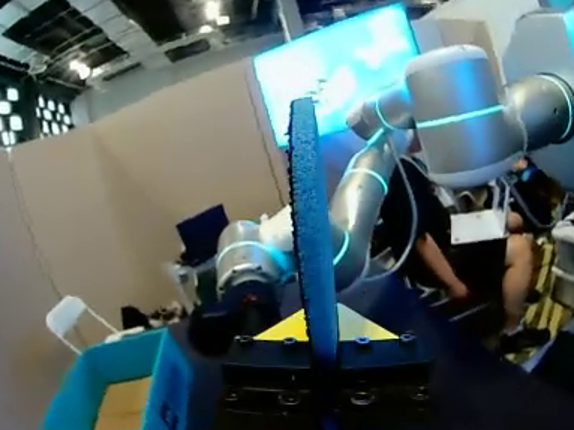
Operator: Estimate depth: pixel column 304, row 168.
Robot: 0.08 m.
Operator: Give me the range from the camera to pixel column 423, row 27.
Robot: 2.04 m.
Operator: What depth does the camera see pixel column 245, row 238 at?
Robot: 0.51 m.
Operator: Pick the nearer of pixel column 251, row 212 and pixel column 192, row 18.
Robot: Pixel column 251, row 212.
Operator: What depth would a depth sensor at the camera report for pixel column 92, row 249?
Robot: 2.25 m.
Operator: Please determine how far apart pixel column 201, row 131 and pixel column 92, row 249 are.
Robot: 1.33 m.
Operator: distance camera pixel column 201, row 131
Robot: 2.30 m.
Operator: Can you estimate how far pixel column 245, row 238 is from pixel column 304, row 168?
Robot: 0.44 m.
